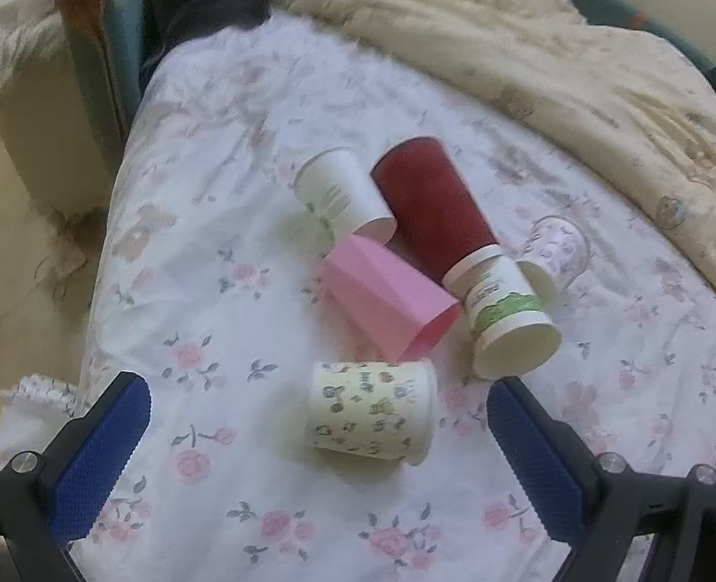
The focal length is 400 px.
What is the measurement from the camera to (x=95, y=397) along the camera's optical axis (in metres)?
0.222

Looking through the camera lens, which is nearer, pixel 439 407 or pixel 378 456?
pixel 378 456

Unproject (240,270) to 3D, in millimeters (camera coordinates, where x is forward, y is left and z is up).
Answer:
(323, 99, 17)

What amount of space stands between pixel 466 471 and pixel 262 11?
36.22 inches

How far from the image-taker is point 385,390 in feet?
0.720

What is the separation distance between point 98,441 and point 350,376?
0.534ft

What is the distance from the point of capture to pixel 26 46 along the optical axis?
41.1 cm

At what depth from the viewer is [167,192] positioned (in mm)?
337

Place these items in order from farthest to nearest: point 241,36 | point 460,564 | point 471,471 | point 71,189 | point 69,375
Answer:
point 71,189
point 69,375
point 241,36
point 471,471
point 460,564

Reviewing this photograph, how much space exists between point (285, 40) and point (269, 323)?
0.571m

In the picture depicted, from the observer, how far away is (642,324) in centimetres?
35.3

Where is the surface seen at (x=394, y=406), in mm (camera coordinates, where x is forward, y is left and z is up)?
(215, -21, -64)

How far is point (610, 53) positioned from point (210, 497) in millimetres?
1103

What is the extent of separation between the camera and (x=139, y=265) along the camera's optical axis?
0.925ft

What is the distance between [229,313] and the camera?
0.972ft

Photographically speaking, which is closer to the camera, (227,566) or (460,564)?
(227,566)

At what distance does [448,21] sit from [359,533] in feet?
2.436

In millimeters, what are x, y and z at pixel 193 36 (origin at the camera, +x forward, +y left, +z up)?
(560, 287, 457)

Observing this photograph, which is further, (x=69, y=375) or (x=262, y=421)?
(x=69, y=375)

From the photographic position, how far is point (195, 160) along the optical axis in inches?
14.66

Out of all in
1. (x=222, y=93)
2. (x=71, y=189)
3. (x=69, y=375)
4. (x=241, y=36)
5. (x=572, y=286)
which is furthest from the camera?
(x=71, y=189)

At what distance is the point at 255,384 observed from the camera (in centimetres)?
26.4

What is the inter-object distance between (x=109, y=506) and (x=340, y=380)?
0.530 ft
